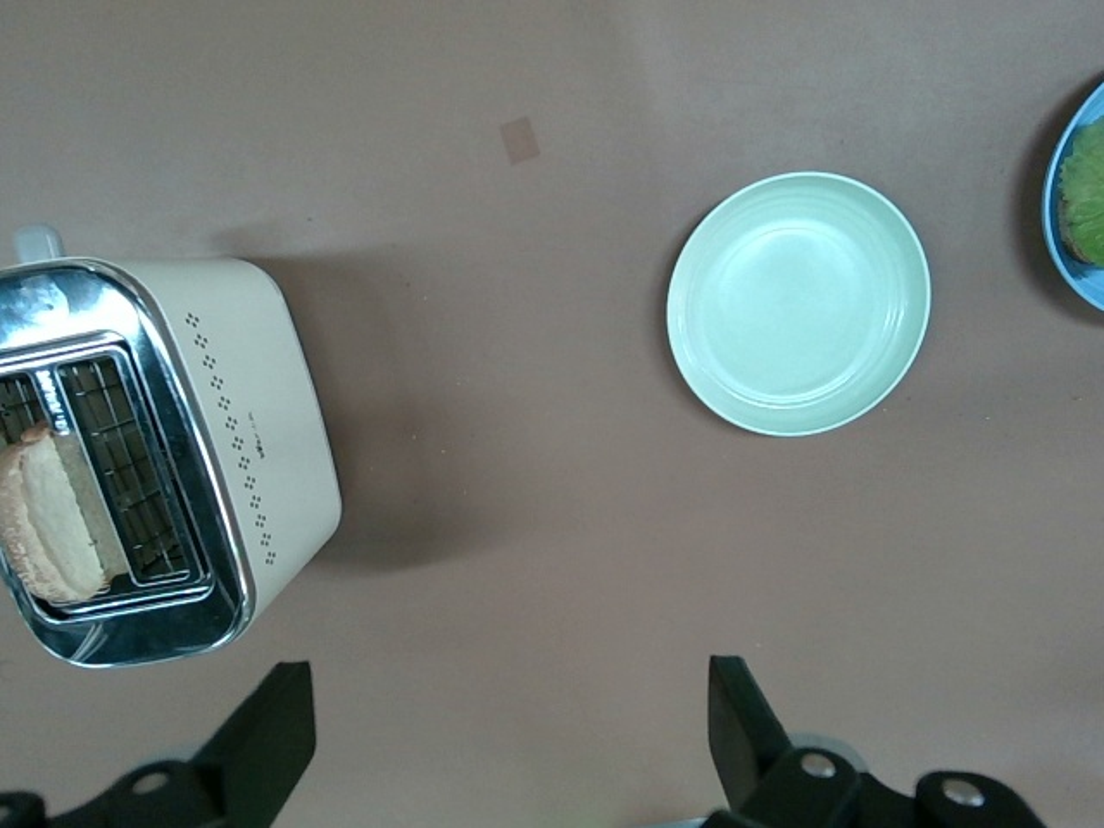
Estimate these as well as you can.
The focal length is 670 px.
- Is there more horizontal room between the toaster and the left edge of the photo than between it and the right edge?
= no
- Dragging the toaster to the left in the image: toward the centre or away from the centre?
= away from the centre
